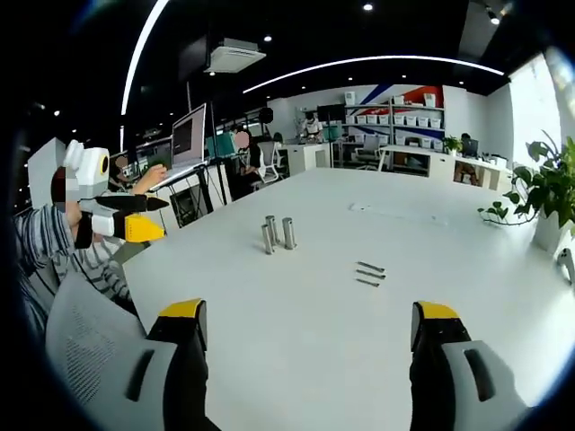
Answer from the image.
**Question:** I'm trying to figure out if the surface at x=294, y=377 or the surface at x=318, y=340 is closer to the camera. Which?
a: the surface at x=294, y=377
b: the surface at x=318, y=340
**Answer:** a: the surface at x=294, y=377

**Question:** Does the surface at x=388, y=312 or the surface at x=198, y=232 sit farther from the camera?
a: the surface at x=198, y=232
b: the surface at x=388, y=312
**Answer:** a: the surface at x=198, y=232

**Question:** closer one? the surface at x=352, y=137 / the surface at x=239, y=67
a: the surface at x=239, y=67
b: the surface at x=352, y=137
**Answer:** a: the surface at x=239, y=67

